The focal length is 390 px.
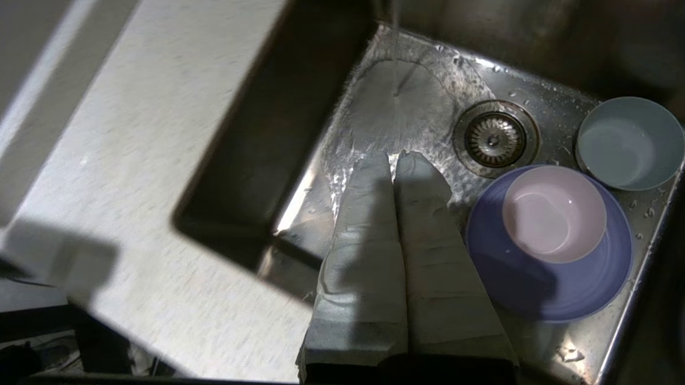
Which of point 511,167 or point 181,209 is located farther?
point 511,167

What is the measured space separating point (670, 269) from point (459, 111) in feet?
1.074

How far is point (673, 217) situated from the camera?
47.6 cm

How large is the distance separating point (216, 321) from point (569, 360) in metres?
0.422

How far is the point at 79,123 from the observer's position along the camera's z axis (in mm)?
402

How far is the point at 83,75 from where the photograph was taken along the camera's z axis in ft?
1.330

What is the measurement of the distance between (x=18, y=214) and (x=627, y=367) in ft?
2.273

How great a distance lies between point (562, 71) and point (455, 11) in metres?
0.168

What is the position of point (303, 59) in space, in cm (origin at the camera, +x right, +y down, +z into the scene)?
(-4.7, -15.8, 46.2)

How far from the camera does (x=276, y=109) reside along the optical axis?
45.3cm

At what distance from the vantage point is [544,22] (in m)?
0.458

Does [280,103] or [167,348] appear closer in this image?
[167,348]

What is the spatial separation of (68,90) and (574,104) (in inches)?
24.50

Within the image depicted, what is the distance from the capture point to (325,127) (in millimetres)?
599

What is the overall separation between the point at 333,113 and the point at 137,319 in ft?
1.260

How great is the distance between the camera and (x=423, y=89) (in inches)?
22.85

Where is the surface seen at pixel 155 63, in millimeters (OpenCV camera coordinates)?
(-192, -133, 399)

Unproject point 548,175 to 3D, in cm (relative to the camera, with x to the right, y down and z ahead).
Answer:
(26.3, -2.2, 48.5)

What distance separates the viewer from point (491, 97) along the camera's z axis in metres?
0.558

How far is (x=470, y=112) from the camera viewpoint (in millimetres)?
561

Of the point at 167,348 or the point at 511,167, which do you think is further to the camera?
the point at 511,167
